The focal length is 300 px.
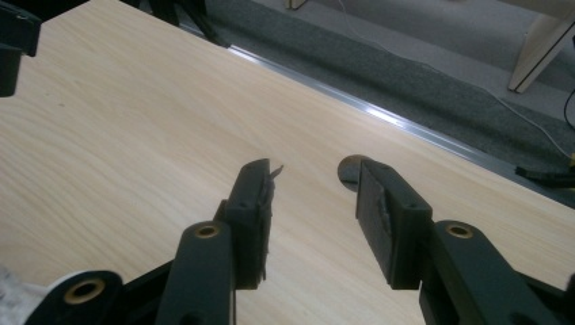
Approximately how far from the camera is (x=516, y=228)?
29.0 cm

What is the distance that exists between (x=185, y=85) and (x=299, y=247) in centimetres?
26.5

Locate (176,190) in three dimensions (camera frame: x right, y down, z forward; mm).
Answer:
(-116, 29, 309)

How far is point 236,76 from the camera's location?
0.410m

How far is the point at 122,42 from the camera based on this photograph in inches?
17.72

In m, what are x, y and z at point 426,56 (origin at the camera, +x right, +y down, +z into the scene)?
(0.691, -0.527, 1.454)

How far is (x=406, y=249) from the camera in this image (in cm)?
7.3

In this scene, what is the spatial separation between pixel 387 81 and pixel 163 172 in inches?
49.29

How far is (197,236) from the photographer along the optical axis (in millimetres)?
65

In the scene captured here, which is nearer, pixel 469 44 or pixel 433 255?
pixel 433 255

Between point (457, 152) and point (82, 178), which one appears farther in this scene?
point (457, 152)

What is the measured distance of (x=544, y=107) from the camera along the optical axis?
4.162ft

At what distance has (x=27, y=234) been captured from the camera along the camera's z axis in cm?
28.1

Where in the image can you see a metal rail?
[407,127]

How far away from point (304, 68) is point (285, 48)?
17.6cm

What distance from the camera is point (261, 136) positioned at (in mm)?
352

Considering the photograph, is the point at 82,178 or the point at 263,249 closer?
the point at 263,249

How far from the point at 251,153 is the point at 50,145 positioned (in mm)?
234
